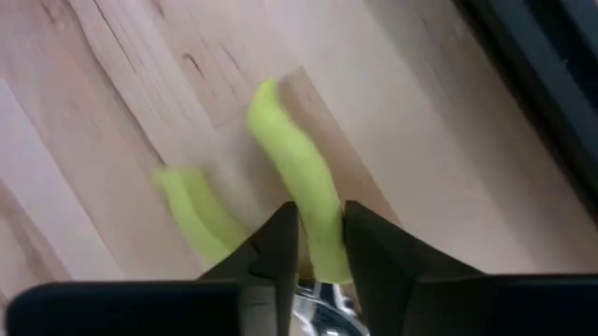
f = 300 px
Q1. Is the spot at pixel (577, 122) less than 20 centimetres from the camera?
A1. Yes

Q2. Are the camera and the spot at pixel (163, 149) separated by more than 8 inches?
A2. No

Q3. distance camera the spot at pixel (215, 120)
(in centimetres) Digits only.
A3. 12.4

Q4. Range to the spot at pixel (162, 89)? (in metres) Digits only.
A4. 0.129

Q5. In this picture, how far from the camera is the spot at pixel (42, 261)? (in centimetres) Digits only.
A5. 16.5

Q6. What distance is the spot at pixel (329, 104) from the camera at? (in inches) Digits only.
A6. 4.4

